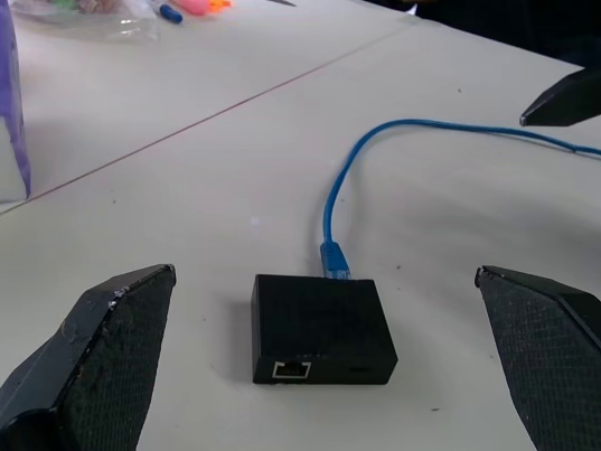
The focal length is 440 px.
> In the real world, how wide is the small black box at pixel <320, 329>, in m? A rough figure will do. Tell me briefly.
I'd say 0.05 m.
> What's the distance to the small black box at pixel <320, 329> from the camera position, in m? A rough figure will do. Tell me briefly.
Its depth is about 0.17 m.
